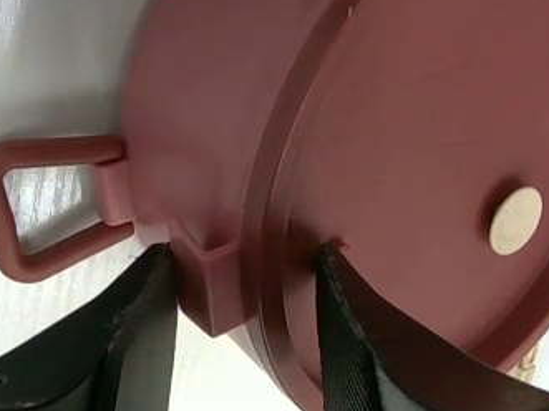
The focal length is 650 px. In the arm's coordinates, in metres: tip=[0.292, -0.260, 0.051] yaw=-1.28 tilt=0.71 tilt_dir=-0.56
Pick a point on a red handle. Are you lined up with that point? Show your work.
Red handle: at (55, 151)
Where the gripper would land if it went straight down: (240, 260)
Offset right in the image ≈ -0.028 m
Offset up in the image ≈ 0.020 m
Image right, in the arm's axes = (cos(yaw), sin(yaw)) = (cos(-1.28), sin(-1.28)) = (0.287, -0.958)
Image up, in the arm's axes = (-sin(yaw), cos(yaw)) = (0.958, 0.287)
Move = offset right × image right + offset up × image up = -0.028 × (0.287, -0.958) + 0.020 × (0.958, 0.287) = (0.011, 0.033) m
Goal = tip + move = (0.292, -0.260) + (0.011, 0.033) = (0.303, -0.227) m
Length of the move = √(0.011² + 0.033²) = 0.035 m
Lined up (within 0.02 m)? 0.035 ≥ 0.02, so no
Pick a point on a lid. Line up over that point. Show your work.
Lid: at (501, 22)
Where the gripper would land if it went straight down: (240, 260)
Offset right in the image ≈ 0.064 m
Offset up in the image ≈ 0.049 m
Image right, in the arm's axes = (cos(yaw), sin(yaw)) = (cos(-1.28), sin(-1.28)) = (0.287, -0.958)
Image up, in the arm's axes = (-sin(yaw), cos(yaw)) = (0.958, 0.287)
Move = offset right × image right + offset up × image up = 0.064 × (0.287, -0.958) + 0.049 × (0.958, 0.287) = (0.065, -0.047) m
Goal = tip + move = (0.292, -0.260) + (0.065, -0.047) = (0.357, -0.307) m
Length of the move = √(0.065² + (-0.047)²) = 0.080 m
Lined up to begin with (within 0.02 m)? 0.080 ≥ 0.02, so no
